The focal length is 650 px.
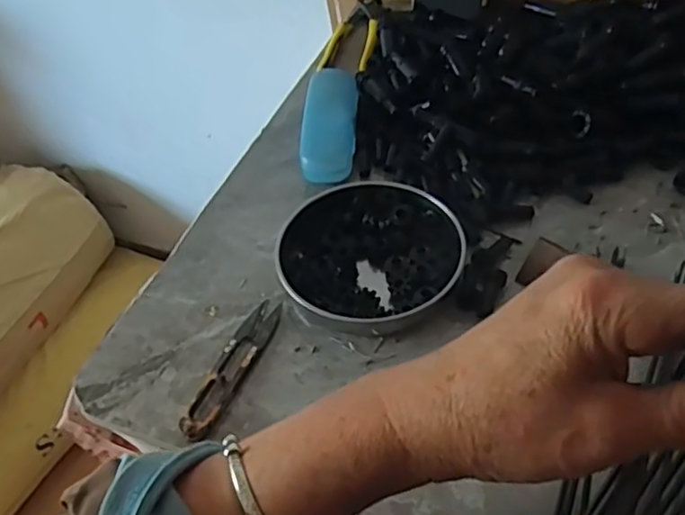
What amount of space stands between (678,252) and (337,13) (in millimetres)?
553

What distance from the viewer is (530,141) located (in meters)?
0.571

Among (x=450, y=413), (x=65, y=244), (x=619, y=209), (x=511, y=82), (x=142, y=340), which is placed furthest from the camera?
(x=65, y=244)

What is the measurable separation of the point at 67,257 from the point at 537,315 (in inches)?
48.19

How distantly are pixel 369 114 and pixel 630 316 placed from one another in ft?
1.512

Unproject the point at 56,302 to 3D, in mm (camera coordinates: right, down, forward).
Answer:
(-554, 88, 1258)

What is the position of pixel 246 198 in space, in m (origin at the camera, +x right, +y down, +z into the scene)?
(-0.086, -0.053, 0.581)

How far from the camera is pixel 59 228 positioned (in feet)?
4.234

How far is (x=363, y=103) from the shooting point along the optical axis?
64.6 centimetres

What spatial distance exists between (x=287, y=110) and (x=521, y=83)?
9.20 inches

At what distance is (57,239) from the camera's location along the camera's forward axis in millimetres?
1278

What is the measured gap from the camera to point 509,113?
58.6cm

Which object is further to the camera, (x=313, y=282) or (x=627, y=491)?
(x=313, y=282)

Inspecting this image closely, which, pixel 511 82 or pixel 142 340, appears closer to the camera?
pixel 142 340

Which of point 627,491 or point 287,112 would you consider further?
point 287,112

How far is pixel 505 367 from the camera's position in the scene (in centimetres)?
21.2

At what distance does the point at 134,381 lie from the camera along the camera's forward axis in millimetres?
459

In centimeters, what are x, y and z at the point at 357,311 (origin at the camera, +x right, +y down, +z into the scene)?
(1.1, 3.9, 46.9)

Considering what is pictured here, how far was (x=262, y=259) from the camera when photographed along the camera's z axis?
533mm

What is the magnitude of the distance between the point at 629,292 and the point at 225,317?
0.343 metres

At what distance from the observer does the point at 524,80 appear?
0.602 meters

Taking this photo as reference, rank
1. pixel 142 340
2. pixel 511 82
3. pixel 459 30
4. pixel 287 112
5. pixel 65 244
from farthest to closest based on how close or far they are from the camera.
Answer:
pixel 65 244 → pixel 459 30 → pixel 287 112 → pixel 511 82 → pixel 142 340

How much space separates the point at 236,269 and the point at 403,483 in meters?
0.325
